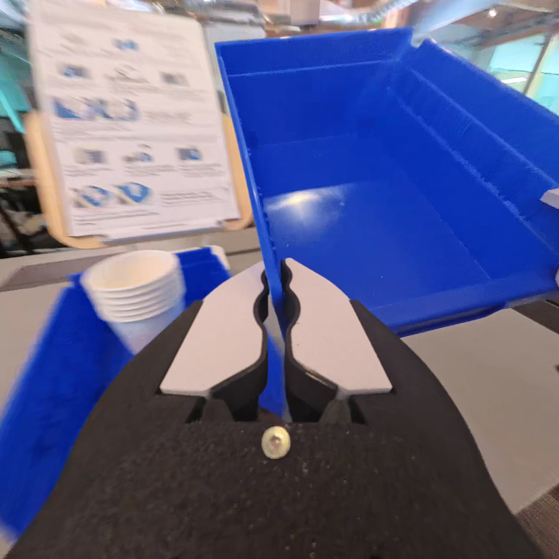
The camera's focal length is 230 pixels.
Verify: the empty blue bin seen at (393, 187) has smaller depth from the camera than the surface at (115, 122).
yes
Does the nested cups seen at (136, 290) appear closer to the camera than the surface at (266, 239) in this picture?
no
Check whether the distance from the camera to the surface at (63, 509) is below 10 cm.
yes
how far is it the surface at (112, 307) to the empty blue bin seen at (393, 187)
331 mm
